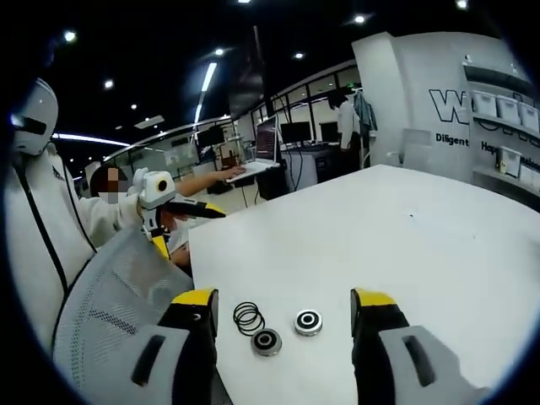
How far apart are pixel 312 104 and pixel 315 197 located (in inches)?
161.84

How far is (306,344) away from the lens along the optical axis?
19.5cm

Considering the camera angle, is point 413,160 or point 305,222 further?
point 413,160

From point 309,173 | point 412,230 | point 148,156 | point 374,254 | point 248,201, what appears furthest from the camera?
point 148,156

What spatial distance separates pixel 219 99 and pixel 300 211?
4.941 metres

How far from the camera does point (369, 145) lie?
2.355 meters

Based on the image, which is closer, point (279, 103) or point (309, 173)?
point (309, 173)

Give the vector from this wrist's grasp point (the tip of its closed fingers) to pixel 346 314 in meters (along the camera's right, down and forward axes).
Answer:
(0.103, 0.103, 0.102)

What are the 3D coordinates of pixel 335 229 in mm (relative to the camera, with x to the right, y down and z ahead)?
(155, 57, 463)

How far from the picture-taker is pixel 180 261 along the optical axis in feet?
2.100

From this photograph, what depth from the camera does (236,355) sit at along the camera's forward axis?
18.8cm

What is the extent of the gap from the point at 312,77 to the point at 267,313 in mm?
4472

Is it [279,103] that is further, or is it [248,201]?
[279,103]

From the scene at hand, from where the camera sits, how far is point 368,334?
0.080 metres

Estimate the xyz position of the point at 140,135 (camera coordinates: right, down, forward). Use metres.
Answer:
(-4.410, -2.337, 4.153)

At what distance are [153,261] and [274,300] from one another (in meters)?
0.247

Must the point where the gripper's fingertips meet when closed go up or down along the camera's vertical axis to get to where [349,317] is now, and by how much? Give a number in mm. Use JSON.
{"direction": "down", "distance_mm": 105}

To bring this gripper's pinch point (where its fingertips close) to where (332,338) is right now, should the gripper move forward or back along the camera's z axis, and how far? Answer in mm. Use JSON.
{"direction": "forward", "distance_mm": 69}

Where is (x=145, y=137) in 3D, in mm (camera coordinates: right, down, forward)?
(-4261, -2263, 4292)

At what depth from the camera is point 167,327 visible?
0.259 ft

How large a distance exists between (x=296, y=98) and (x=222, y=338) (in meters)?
5.178

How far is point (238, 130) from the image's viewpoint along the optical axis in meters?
5.013

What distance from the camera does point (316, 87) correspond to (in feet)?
11.476

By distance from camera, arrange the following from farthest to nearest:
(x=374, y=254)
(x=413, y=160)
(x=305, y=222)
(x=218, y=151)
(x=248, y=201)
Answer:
(x=218, y=151) > (x=248, y=201) > (x=413, y=160) > (x=305, y=222) > (x=374, y=254)

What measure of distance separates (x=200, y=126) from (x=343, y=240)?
19.255 feet

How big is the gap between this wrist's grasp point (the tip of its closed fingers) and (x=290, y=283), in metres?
0.207

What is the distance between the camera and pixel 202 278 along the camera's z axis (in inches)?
14.13
